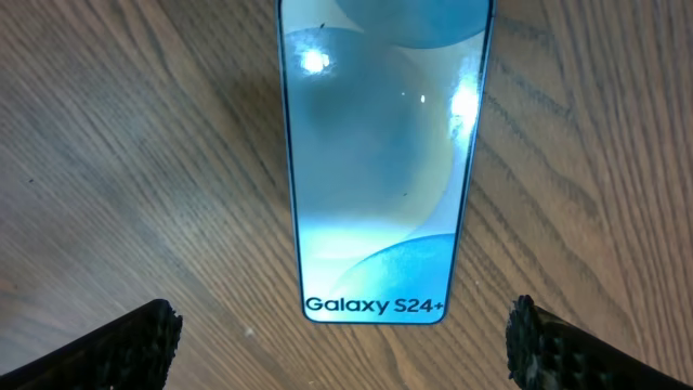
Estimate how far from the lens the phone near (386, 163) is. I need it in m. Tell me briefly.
0.144 m, roughly.
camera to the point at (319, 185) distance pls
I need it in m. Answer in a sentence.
I'd say 0.150 m.
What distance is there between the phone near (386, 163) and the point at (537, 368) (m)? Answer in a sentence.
It's about 0.087 m.
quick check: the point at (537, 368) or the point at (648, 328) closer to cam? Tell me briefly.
The point at (537, 368), I think.
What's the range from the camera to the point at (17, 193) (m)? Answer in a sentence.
It's about 0.164 m away.
